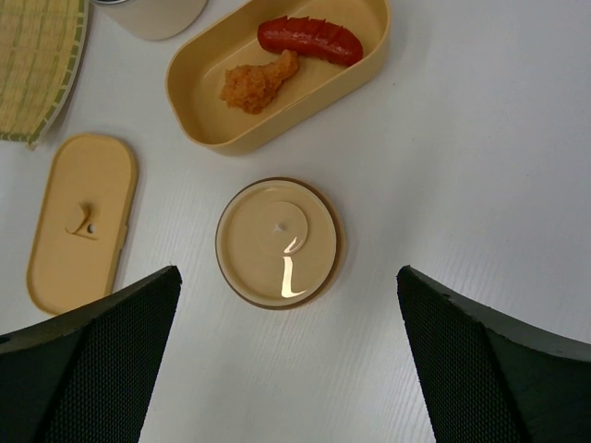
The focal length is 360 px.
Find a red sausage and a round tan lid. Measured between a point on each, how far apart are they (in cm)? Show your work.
Red sausage: pixel (320, 39), depth ≈ 28.7 cm
Round tan lid: pixel (280, 237), depth ≈ 30.2 cm
Offset across the image ≈ 16.3 cm
Depth offset = 30.2 - 28.7 = 1.5 cm
Total distance = √(offset across the image² + depth offset²) = √(16.3² + 1.5²) = 16.4 cm
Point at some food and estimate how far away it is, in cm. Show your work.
Position in the image: (251, 87)
Edge pixels: (222, 99), (293, 74)
Size in the image = √((293 - 222)² + (99 - 74)²) = 75 px
Physical size ≈ 6.4 cm
Distance from the camera = focal length · physical size / size in the image = 360 · 6.4 / 75 = 30.7 cm
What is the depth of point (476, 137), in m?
0.279
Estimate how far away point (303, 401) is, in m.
0.296
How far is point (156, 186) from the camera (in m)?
0.349
